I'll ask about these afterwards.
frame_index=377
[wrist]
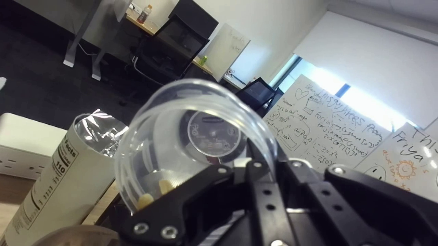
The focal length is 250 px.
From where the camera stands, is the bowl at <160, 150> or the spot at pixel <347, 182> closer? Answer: spot at pixel <347, 182>
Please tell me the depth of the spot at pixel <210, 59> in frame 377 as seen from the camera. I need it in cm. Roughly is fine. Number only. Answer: 397
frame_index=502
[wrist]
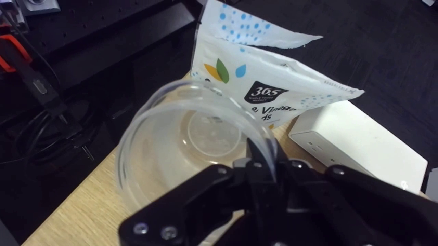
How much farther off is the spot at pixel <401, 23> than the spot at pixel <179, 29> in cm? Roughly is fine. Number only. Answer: 170
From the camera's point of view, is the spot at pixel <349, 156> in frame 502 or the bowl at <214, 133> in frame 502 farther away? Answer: spot at pixel <349, 156> in frame 502
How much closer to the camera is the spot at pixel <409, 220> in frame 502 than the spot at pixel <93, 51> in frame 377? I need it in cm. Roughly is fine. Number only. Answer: 336
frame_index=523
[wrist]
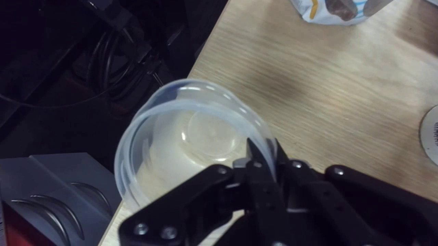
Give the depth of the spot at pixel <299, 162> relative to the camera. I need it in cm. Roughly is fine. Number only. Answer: 13
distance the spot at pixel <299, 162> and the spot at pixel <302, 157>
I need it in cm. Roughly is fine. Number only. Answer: 13
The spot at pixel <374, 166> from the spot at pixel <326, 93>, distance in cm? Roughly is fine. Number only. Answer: 9
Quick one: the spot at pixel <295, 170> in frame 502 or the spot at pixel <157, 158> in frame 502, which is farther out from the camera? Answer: spot at pixel <157, 158> in frame 502
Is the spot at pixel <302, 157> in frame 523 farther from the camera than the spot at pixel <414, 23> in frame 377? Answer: No
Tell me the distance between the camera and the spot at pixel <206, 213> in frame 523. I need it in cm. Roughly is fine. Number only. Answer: 12
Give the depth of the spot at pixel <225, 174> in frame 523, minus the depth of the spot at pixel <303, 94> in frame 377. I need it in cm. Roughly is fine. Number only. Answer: -169
